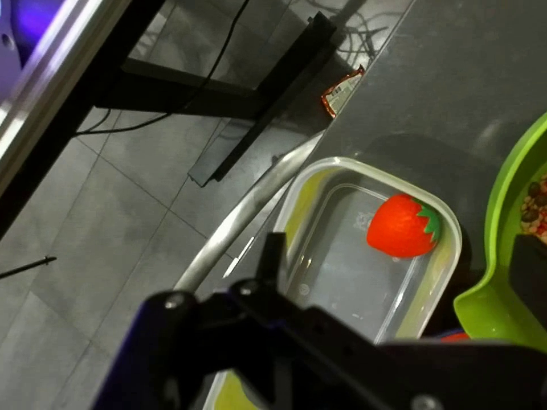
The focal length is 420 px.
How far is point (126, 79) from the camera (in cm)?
57.6
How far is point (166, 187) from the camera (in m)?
1.348
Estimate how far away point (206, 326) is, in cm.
10.9
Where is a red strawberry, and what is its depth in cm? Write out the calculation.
Location: (394, 230)
Opposite edges: (375, 213), (435, 243)
Size in the image = sqrt((435 - 375)**2 + (243 - 213)**2) = 67 px
True size ~ 4.5 cm
Depth = focal length * true size / size in the image = 420 * 4.5 / 67 = 28.2 cm
